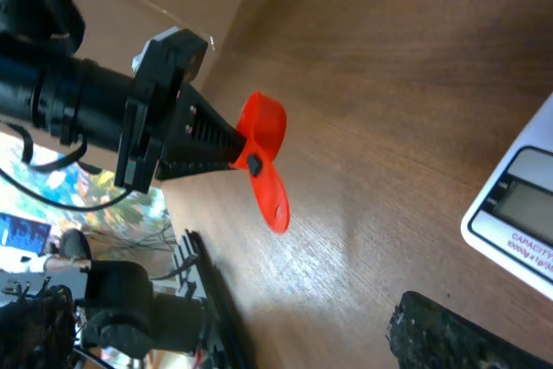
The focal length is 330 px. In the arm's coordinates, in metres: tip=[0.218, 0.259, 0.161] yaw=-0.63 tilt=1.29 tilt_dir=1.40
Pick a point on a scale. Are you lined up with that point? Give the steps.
Scale: at (515, 220)
Spot straight below the gripper: (515, 357)
Error right in the picture ≈ 0.033 m
Error up in the picture ≈ 0.060 m
Picture right, in the arm's axes = (cos(yaw), sin(yaw)) = (cos(-0.63), sin(-0.63)) = (0.808, -0.589)
Picture up, in the arm's axes = (-sin(yaw), cos(yaw)) = (0.589, 0.808)
Move = error right * picture right + error up * picture up = 0.033 * (0.808, -0.589) + 0.060 * (0.589, 0.808) = (0.062, 0.029) m
New position = tip + move = (0.218, 0.259) + (0.062, 0.029) = (0.280, 0.288) m
Distance to move = sqrt(0.062^2 + 0.029^2) = 0.068 m
Lined up (within 0.02 m)? 0.068 >= 0.02, so no
